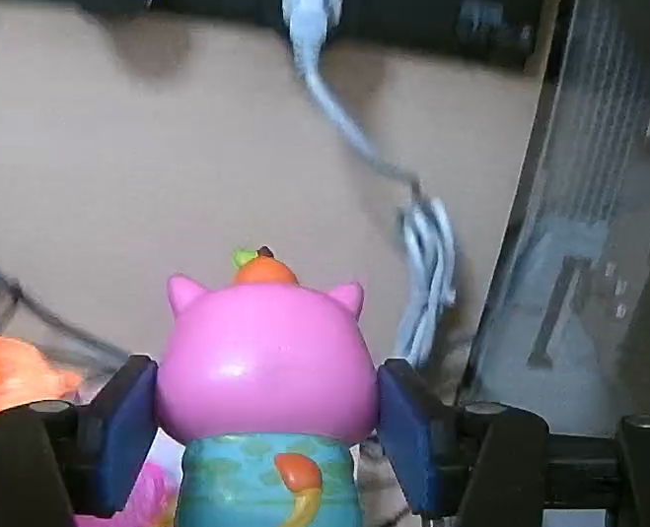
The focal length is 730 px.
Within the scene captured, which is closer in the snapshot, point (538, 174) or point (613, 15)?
point (613, 15)

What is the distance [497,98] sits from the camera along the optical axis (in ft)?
1.47

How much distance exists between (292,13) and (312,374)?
0.29m

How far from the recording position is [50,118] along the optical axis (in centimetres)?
46.9

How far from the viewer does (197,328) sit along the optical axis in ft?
0.45

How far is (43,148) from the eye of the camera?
480 mm

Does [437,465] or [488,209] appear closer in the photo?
[437,465]

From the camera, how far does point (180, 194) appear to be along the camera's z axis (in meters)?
0.49

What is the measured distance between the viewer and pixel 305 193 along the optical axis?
48.8 cm

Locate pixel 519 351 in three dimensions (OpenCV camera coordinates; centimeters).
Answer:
(11.5, 5.3, 42.5)

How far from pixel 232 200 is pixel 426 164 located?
13.1 centimetres

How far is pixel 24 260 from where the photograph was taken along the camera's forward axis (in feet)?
1.71

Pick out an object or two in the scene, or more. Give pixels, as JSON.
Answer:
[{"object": "orange basket", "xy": [4, 374]}]

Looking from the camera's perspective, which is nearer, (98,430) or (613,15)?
(98,430)

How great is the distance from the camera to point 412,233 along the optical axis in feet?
1.54

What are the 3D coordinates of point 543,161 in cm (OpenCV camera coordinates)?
(11.5, -5.2, 37.3)

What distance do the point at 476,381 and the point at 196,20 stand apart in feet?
0.92
